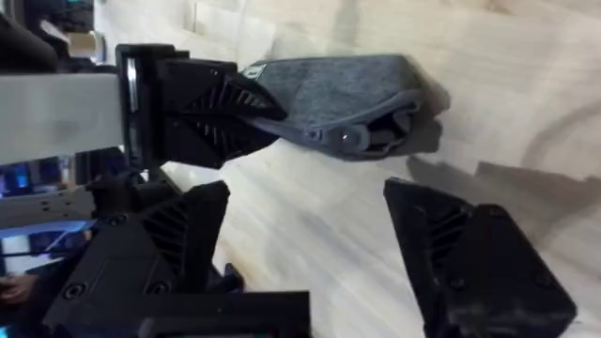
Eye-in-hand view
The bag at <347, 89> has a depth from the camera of 25.5 cm.
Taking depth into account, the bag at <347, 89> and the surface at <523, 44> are 11.7 cm apart.
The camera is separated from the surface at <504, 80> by 23.4 cm.
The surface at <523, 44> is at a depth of 22.3 cm.
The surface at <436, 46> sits 26.6 cm from the camera.
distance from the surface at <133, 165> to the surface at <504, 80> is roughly 29.1 cm
